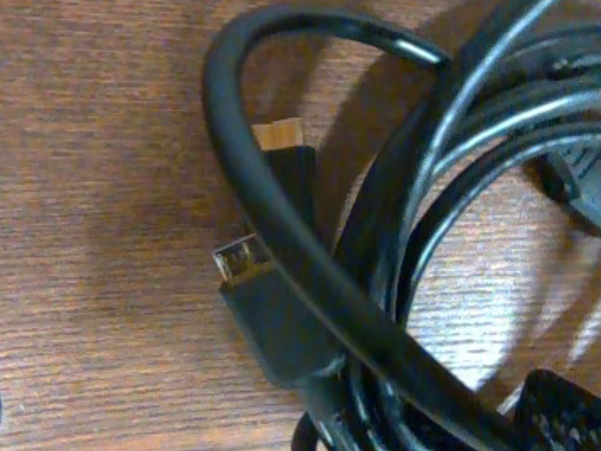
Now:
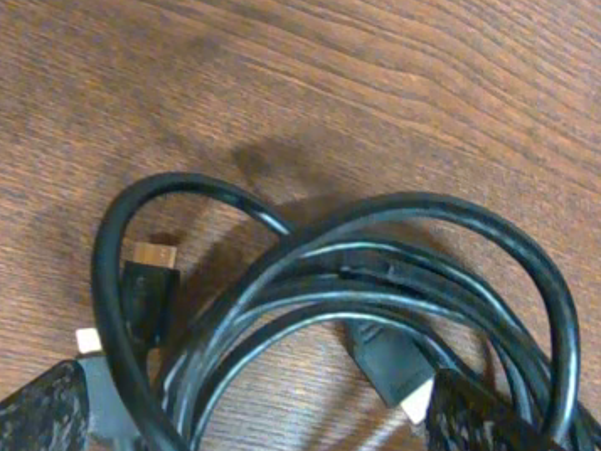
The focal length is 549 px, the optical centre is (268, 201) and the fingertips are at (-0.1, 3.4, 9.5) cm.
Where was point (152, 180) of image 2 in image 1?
[247, 18]
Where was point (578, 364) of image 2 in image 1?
out of view
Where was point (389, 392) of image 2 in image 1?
out of view
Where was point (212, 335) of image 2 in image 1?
[408, 200]
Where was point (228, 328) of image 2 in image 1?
[424, 186]
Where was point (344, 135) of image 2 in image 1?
out of view
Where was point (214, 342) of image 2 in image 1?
[411, 208]
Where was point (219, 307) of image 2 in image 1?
[394, 167]
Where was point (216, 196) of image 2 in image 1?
[333, 30]
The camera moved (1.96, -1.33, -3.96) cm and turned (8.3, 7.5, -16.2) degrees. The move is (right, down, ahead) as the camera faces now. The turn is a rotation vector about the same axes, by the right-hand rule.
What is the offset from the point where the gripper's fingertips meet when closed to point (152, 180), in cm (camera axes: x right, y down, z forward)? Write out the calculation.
Match in image 1: (247, 18)
Lens distortion: small
Without the rotation = (247, 18) rotated by (-8.3, -7.5, 16.2) degrees = (217, 92)
Disparity in y = 92 - 180 = -88 px
Pixels from centre = 92 - 201 = -109 px
Depth = (focal length * move down - pixels from centre * move ahead) / disparity = (549 * (-1.33) - (-109) * (-3.96)) / (-88) = (-730.17 - 431.64) / (-88) = -1161.81 / (-88) = 13.2 cm
Right of the camera = (x - centre x) * depth / focal length = (152 - 268) * 13.2 / 549 = -2.8 cm
Down from the camera = (y - centre y) * depth / focal length = (180 - 201) * 13.2 / 549 = -0.5 cm
Offset = (right, down, depth) - fingertips = (-2.8, -0.5, 13.2) - (-0.1, 3.4, 9.5) = (-2.7, -3.9, 3.7) cm
Would closing now pinch that exact spot? no
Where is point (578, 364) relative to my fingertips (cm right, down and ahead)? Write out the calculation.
Match in image 1: out of view, so can't triangulate
Estimated depth: about 12.1 cm
Right of the camera = (x - centre x) * depth / focal length = (578 - 268) * 12.1 / 549 = 6.8 cm
Down from the camera = (y - centre y) * depth / focal length = (364 - 201) * 12.1 / 549 = 3.6 cm
Offset = (right, down, depth) - fingertips = (6.8, 3.6, 12.1) - (-0.1, 3.4, 9.5) = (6.9, 0.2, 2.6) cm
Would closing now pinch that exact spot? no
